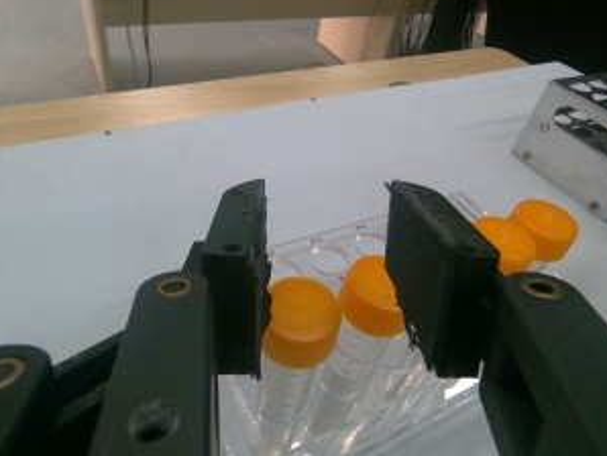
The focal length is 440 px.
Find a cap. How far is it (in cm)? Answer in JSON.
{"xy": [300, 338], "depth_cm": 10.4}
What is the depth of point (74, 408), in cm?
6.4
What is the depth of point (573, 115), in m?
0.365
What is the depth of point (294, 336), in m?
0.104
